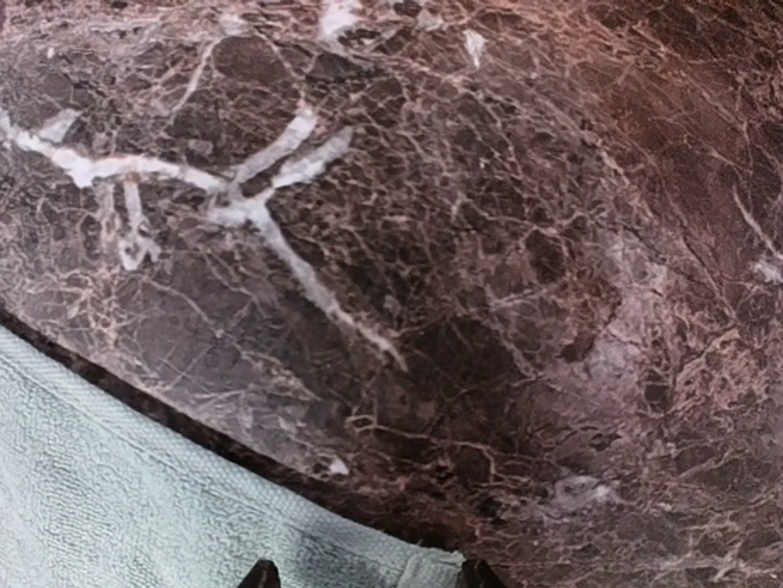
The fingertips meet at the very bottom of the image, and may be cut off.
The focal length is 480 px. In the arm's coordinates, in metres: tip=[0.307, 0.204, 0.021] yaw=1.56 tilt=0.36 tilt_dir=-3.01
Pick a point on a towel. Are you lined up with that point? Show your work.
Towel: at (94, 535)
Going straight down, the gripper lands at: (372, 559)
Offset right in the image ≈ -0.075 m
Offset up in the image ≈ -0.003 m
Image right, in the arm's axes = (cos(yaw), sin(yaw)) = (cos(1.56), sin(1.56)) = (0.011, 1.000)
Image up, in the arm's axes = (-sin(yaw), cos(yaw)) = (-1.000, 0.011)
Move = offset right × image right + offset up × image up = -0.075 × (0.011, 1.000) + (-0.003) × (-1.000, 0.011) = (0.002, -0.075) m
Goal = tip + move = (0.307, 0.204) + (0.002, -0.075) = (0.309, 0.129) m
Distance to move = √(0.002² + (-0.075)²) = 0.075 m
Lined up (within 0.02 m)? 0.075 ≥ 0.02, so no
